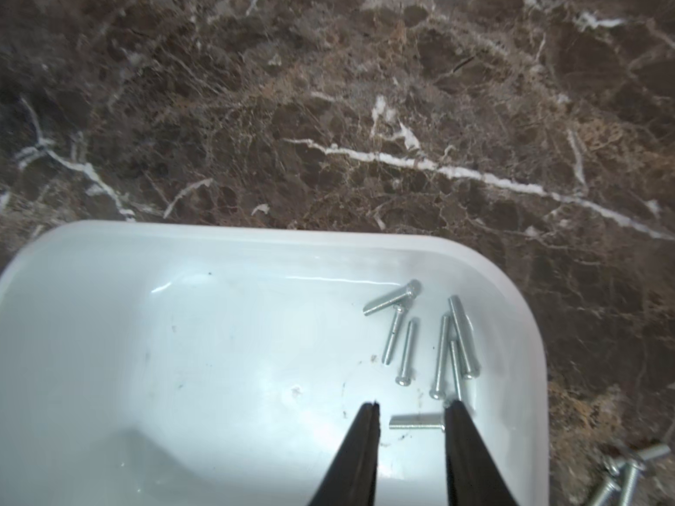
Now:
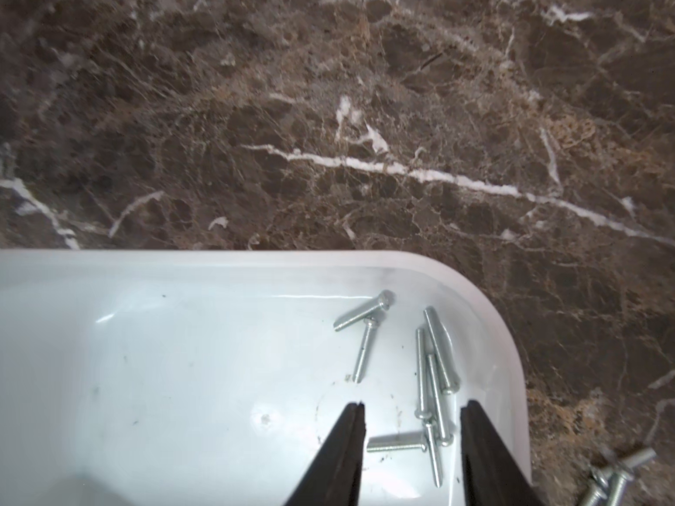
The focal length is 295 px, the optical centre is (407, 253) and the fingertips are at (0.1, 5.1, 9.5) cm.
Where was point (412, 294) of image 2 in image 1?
[439, 283]
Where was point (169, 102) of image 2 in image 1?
[220, 97]
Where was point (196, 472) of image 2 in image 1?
[231, 436]
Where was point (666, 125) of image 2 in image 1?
out of view
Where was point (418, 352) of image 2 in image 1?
[442, 337]
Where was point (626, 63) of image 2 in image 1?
[656, 69]
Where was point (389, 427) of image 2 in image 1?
[411, 408]
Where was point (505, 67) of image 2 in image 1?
[535, 71]
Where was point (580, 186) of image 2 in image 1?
[605, 188]
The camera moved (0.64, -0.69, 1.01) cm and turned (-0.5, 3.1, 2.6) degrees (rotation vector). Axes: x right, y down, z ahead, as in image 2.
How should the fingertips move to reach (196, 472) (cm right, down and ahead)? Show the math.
Same point in image 1: (231, 436)
Lens distortion: small
Corrected for the turn = (231, 436) rotated by (0.5, -3.1, -2.6) degrees = (219, 447)
Disparity in y = 447 − 472 = -25 px
Pixels from centre = 447 − 253 = 194 px
Depth = (focal length × move down − pixels from centre × move ahead) ÷ disparity = (295 × (-0.69) − 194 × 1.01) ÷ (-25) = (-203.55 − 195.94) ÷ (-25) = -399.49 ÷ (-25) = 16.0 cm
Right of the camera ≈ -11.5 cm
Down from the camera ≈ 11.1 cm
From the fingertips = (right, down, depth) − fingertips = (-11.5, 11.1, 16.0) − (0.1, 5.1, 9.5) = (-11.6, 6.0, 6.5) cm
Between the fingers? no
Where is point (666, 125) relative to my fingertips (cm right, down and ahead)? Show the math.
Same point in image 1: out of view, so can't triangulate
Estimated depth ≈ 17.5 cm
Right of the camera ≈ 15.4 cm
Down from the camera ≈ -7.1 cm
From the fingertips = (right, down, depth) − fingertips = (15.4, -7.1, 17.5) − (0.1, 5.1, 9.5) = (15.3, -12.2, 8.0) cm
Between the fingers? no
